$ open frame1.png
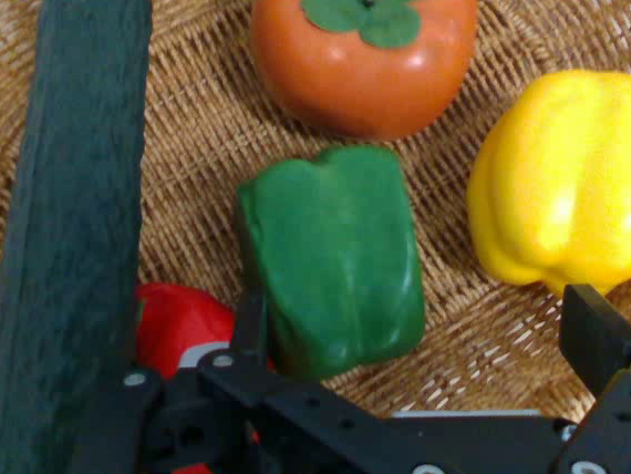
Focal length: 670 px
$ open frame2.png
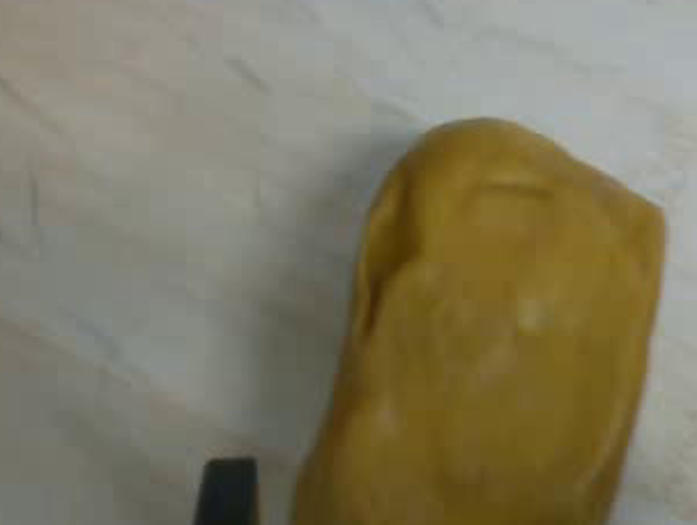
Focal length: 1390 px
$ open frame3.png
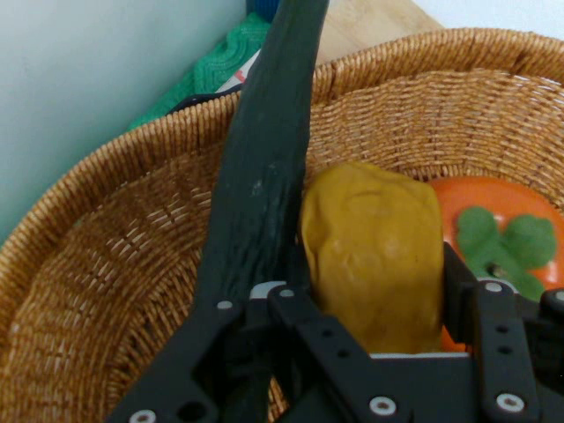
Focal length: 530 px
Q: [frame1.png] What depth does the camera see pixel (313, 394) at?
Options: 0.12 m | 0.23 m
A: 0.12 m
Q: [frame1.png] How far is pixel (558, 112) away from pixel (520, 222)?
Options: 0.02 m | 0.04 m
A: 0.04 m
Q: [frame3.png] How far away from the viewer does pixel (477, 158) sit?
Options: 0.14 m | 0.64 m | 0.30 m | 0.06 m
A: 0.30 m
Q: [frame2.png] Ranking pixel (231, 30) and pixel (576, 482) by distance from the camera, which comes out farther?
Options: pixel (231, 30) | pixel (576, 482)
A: pixel (231, 30)
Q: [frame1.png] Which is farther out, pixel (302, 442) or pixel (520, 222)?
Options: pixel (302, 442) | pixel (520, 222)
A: pixel (520, 222)
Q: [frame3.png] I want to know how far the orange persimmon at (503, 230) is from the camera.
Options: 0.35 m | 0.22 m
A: 0.22 m
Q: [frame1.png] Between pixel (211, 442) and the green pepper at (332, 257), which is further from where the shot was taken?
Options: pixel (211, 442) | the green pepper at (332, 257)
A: the green pepper at (332, 257)
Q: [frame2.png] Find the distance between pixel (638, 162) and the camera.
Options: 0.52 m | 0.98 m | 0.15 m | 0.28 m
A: 0.28 m
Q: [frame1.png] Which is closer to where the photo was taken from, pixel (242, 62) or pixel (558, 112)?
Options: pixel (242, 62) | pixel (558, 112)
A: pixel (558, 112)
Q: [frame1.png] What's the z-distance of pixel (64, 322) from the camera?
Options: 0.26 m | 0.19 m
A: 0.19 m
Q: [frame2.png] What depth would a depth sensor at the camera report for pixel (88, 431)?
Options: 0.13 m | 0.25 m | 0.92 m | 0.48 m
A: 0.25 m
